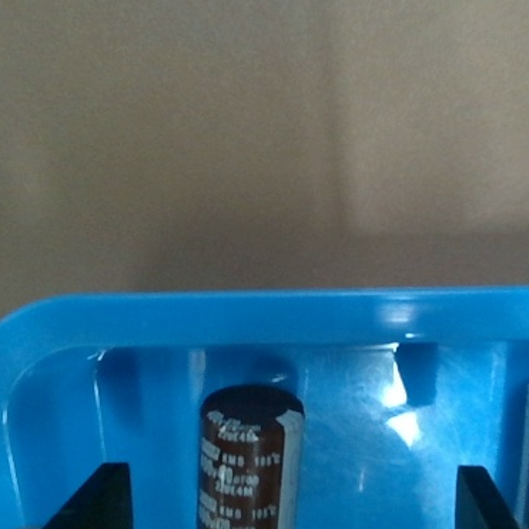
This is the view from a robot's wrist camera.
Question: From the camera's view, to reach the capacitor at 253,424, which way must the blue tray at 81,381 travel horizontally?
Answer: Right

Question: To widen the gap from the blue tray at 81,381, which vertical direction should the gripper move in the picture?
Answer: Down

